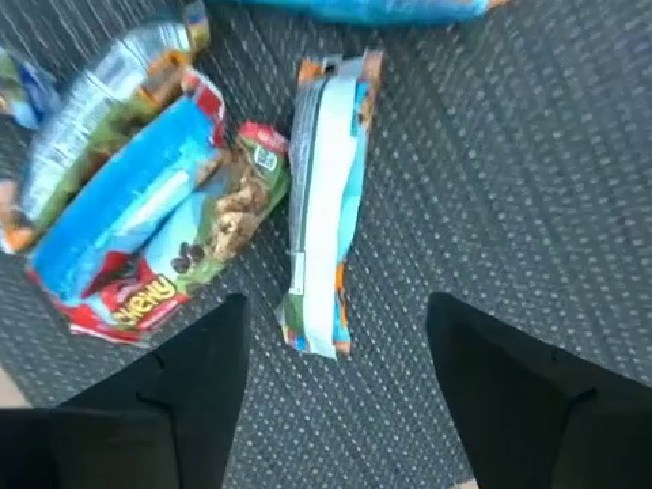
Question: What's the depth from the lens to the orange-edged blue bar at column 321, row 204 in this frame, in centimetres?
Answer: 17.8 centimetres from the camera.

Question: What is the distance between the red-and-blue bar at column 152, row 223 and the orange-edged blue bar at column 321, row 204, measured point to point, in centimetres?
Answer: It comes to 7.6 centimetres.

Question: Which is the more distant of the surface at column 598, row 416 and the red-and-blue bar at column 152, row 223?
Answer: Probably the red-and-blue bar at column 152, row 223.

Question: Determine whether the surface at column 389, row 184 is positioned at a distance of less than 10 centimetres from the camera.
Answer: no

